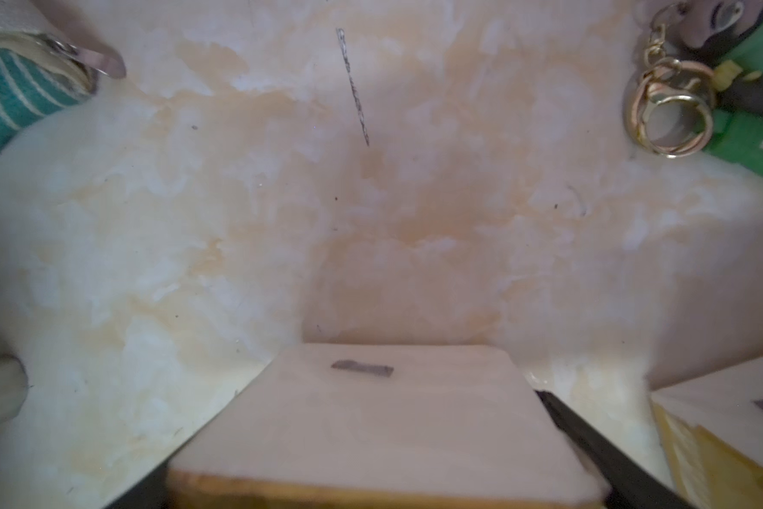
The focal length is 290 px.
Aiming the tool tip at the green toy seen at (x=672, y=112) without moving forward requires 108 mm to the right and 83 mm up.
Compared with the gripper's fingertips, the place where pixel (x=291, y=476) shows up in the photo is lower.
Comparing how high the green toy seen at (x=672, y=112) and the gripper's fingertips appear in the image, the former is higher.
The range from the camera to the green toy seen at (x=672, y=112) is 112 mm.
